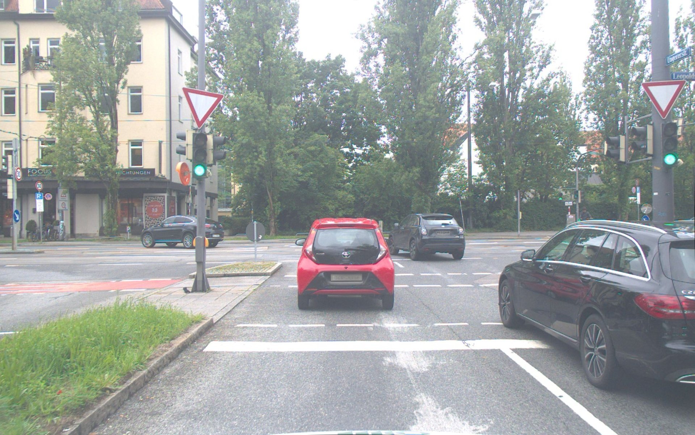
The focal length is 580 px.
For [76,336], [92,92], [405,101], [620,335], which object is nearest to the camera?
[620,335]

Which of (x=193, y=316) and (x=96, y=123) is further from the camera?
(x=96, y=123)

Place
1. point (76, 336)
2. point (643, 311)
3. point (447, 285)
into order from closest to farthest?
point (643, 311)
point (76, 336)
point (447, 285)

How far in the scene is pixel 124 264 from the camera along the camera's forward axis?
19.9 metres

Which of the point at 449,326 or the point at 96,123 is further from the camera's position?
the point at 96,123

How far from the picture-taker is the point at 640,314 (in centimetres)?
456

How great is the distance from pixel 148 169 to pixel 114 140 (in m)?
5.91

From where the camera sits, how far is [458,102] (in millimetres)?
41825

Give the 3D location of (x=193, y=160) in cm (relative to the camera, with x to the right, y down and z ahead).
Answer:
(-1680, -534, 6132)

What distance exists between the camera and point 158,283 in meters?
14.0

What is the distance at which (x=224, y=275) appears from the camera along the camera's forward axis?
48.7 feet

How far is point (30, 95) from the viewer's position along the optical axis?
4846cm

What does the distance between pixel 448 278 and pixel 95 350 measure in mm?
10397

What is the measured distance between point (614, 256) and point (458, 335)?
101 inches

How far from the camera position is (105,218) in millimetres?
44059

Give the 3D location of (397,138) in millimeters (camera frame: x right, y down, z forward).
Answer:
(3254, -5301, 43028)

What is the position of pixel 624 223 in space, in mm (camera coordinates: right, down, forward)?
(2654, 88, 5717)

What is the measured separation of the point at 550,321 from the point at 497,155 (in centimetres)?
4389

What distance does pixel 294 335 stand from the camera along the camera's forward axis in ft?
24.7

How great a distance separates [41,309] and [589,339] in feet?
29.4

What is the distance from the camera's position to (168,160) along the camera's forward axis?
4994 cm

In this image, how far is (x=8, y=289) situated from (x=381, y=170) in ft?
129

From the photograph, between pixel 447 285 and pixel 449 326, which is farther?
pixel 447 285
